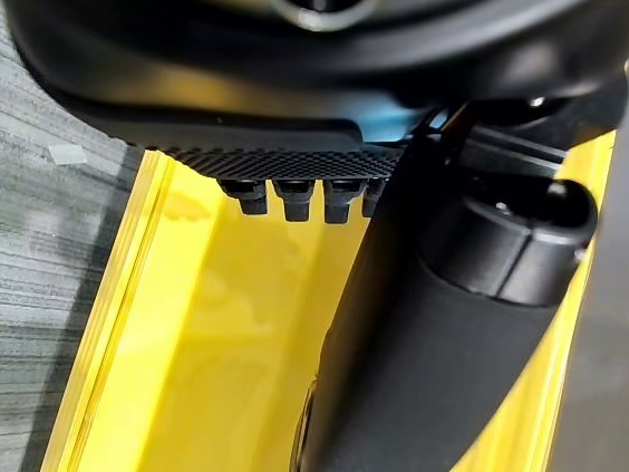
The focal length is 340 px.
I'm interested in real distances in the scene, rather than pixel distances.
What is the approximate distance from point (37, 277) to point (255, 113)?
51.9 cm

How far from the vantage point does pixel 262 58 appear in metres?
0.048

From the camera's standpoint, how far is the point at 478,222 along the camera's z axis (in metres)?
0.051

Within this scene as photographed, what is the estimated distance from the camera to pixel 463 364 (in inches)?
2.45

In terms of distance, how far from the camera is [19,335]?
43.3cm

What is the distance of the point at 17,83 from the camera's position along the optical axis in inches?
15.90

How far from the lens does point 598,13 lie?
40mm

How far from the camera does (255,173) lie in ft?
0.325

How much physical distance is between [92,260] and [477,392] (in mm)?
537

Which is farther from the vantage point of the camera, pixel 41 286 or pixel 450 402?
pixel 41 286

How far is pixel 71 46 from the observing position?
4.8cm

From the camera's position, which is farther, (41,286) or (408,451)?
(41,286)

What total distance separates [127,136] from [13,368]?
0.539 meters

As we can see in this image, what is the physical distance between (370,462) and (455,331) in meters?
0.045

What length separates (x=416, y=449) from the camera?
0.076 meters

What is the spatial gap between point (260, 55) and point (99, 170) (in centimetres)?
51.7

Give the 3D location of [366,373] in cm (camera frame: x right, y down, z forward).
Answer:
(1.1, 2.9, 7.1)

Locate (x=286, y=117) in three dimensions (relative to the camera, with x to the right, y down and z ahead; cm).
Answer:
(-0.5, -2.0, 5.9)

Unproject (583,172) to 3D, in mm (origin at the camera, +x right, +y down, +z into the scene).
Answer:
(130, -31, 161)

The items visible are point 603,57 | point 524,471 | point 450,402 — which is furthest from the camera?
point 524,471

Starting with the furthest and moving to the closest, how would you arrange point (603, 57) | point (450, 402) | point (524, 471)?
point (524, 471)
point (450, 402)
point (603, 57)

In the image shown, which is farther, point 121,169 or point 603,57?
point 121,169
